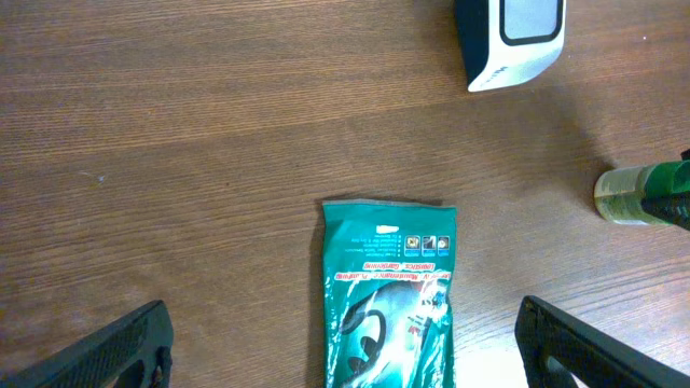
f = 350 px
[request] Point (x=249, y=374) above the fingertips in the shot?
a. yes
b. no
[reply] b.
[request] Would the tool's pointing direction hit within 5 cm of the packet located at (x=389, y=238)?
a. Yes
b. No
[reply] b.
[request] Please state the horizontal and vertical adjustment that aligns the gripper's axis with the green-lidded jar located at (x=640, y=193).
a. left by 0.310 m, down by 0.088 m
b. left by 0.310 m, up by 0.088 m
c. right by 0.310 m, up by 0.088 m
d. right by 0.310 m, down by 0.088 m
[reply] d.
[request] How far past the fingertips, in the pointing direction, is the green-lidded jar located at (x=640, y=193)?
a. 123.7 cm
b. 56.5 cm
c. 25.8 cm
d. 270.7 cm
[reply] c.
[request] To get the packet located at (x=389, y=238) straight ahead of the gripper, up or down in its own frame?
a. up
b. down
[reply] b.
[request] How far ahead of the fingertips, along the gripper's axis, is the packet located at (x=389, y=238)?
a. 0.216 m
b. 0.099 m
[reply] a.
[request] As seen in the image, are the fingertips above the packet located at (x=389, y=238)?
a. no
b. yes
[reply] a.
